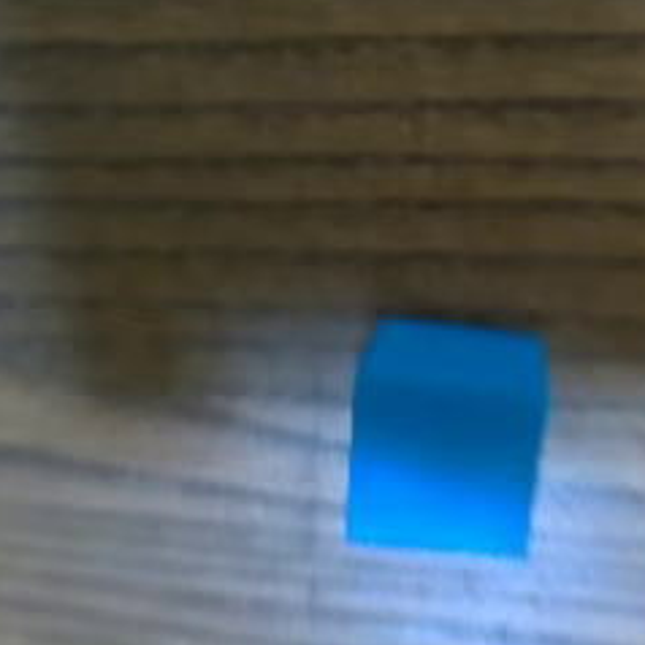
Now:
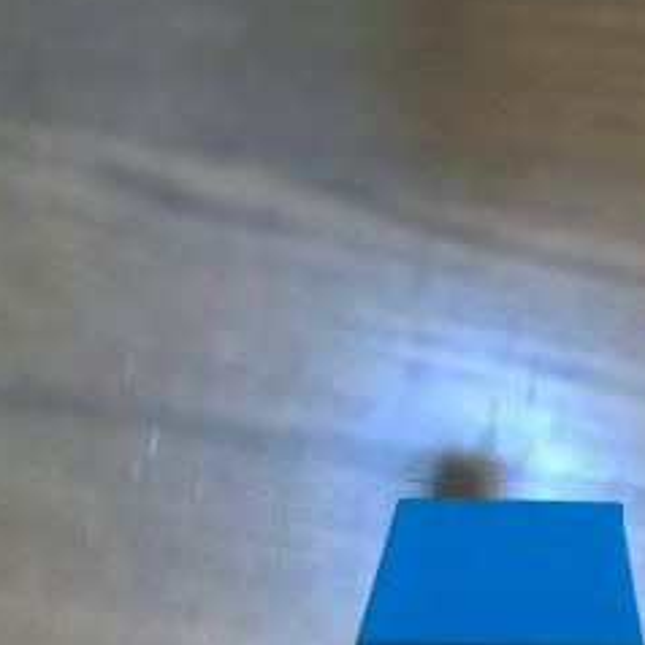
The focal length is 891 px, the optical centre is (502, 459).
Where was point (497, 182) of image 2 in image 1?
hidden
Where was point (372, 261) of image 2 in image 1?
[223, 506]
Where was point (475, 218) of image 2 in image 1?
hidden
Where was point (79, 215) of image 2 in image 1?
out of view
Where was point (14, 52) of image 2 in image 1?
out of view
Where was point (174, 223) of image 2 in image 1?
out of view
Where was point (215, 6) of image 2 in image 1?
out of view
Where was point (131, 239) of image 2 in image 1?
out of view
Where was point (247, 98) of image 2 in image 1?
out of view
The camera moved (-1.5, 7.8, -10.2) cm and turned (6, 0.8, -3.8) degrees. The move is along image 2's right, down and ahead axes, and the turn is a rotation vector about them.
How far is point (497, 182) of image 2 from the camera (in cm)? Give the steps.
In image 1: hidden, so can't triangulate
Estimated depth ≈ 25.0 cm
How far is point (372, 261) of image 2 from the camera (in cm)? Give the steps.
In image 1: (223, 506)
Lens distortion: small
Corrected for the turn = (223, 506) rotated by (-6, -0.8, 3.8) degrees = (201, 581)
Shift in y = 581 - 261 = 320 px
Pixels from centre = 581 - 459 = 122 px
Depth = (focal length * move down - pixels from centre * move ahead) / shift = (891 * 7.8 - 122 * (-10.2)) / 320 = (6949.8 - (-1244.4)) / 320 = 8194.2 / 320 = 25.6 cm
